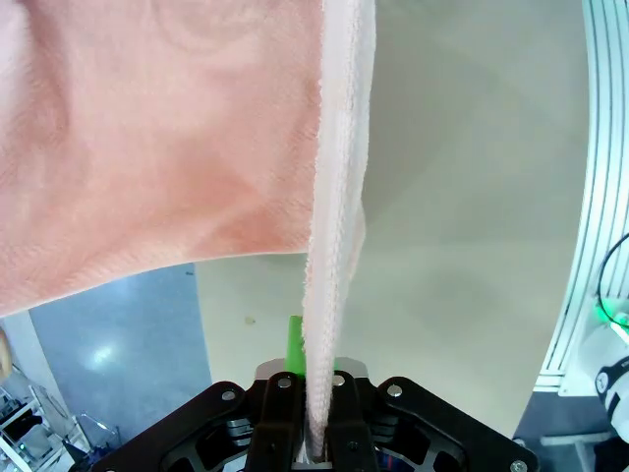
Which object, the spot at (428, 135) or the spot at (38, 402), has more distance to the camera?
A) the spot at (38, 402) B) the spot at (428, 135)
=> A) the spot at (38, 402)
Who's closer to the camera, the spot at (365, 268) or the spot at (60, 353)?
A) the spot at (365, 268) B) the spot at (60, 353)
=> A) the spot at (365, 268)
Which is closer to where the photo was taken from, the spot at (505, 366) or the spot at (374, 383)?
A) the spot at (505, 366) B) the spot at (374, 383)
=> A) the spot at (505, 366)
